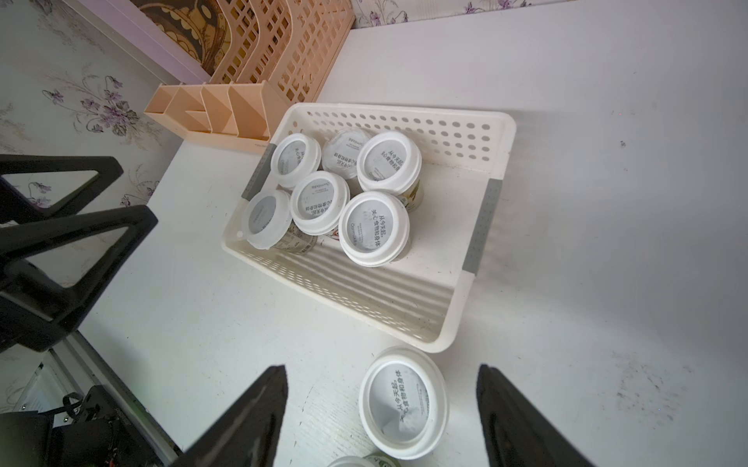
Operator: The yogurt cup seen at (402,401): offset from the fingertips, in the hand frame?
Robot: 2 cm to the right, then 12 cm down, then 7 cm forward
